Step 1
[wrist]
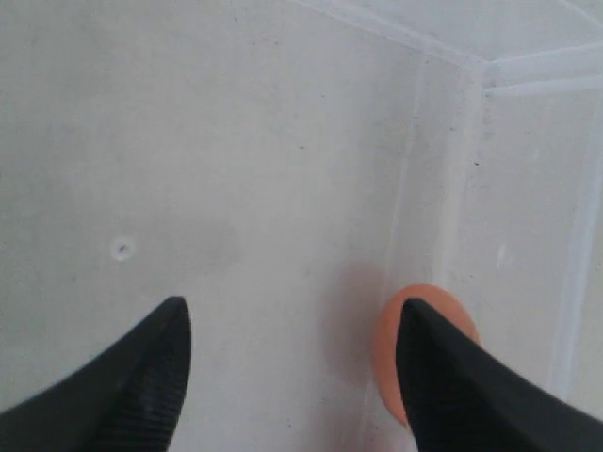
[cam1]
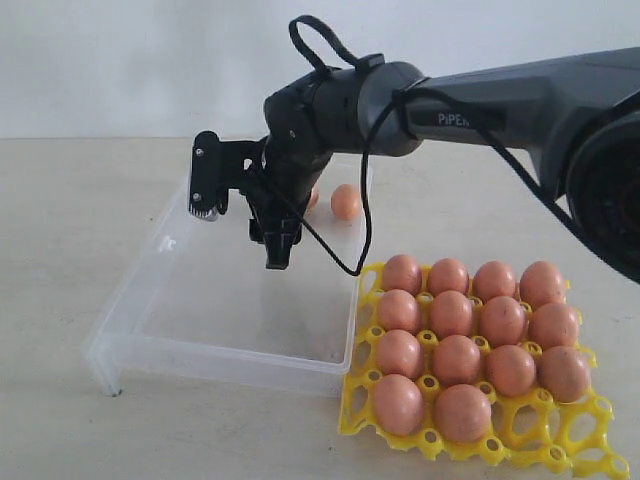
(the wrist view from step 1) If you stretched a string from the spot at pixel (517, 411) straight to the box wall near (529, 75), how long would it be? 8.9 in
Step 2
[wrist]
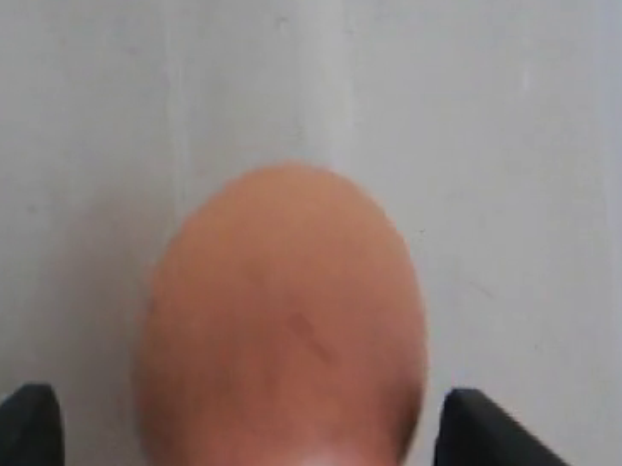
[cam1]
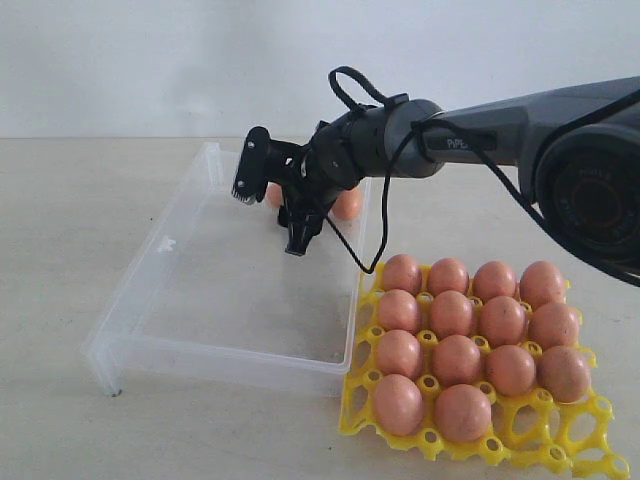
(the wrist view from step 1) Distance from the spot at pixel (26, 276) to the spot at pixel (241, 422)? 3.7 in
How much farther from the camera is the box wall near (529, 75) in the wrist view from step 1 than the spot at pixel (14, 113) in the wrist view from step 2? 4.7 in
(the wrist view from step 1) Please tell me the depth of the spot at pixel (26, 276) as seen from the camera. 5.5 in
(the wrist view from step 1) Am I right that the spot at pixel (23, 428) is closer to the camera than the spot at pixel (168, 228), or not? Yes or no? yes
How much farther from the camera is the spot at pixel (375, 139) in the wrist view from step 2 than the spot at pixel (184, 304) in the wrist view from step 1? 2.6 in
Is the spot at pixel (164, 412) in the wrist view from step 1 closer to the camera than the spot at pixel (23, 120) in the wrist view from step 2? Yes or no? yes
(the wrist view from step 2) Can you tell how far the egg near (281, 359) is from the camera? 4.3 in
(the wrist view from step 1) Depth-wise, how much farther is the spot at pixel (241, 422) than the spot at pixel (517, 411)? 4.3 in
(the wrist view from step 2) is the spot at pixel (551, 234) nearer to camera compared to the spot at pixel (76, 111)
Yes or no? no
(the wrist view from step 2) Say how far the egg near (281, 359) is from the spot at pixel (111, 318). 1.6 in
